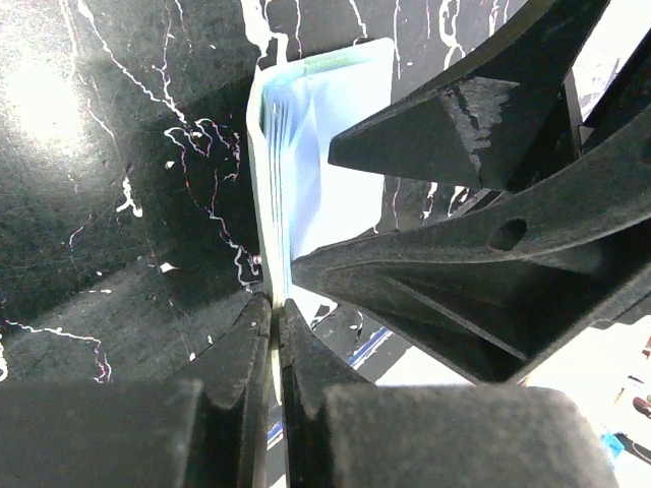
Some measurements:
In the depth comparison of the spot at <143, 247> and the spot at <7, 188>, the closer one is the spot at <7, 188>.
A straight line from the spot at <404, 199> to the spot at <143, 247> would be 18.4 centimeters long.
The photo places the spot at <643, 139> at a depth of 8.5 centimeters.
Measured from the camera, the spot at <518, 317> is 13.5 centimeters away.
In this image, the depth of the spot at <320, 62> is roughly 19.2 centimeters.
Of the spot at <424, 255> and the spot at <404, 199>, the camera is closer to the spot at <424, 255>.
